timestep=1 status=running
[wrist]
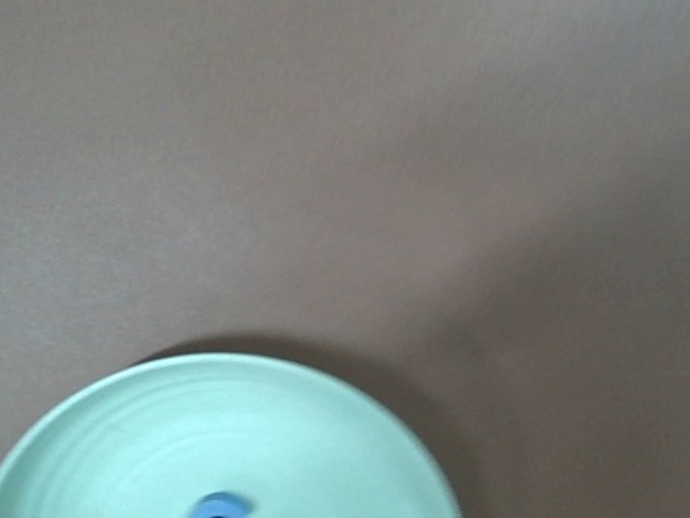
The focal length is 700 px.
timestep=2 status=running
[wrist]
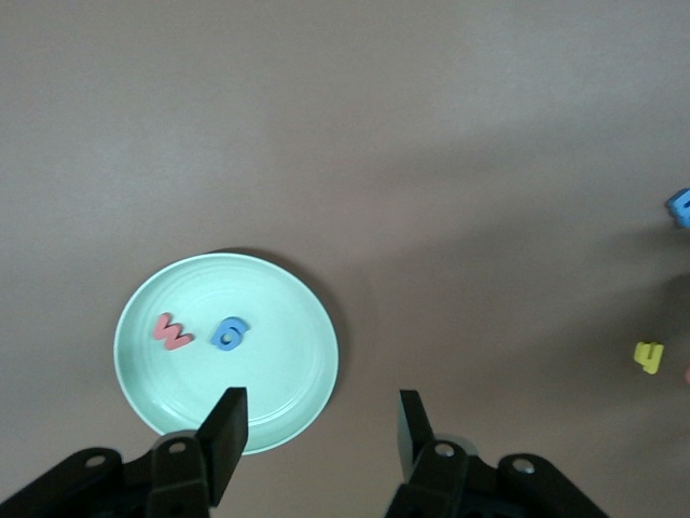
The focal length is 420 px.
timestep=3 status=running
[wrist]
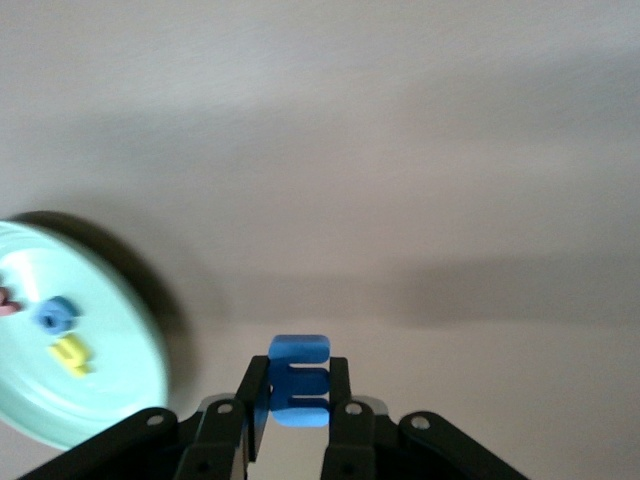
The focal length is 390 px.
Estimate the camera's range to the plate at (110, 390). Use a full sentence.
The distance from the camera to the plate at (110, 390) is 307 millimeters.
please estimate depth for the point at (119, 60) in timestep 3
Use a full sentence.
The camera sees the point at (119, 60) in timestep 3 at a depth of 213 millimeters.
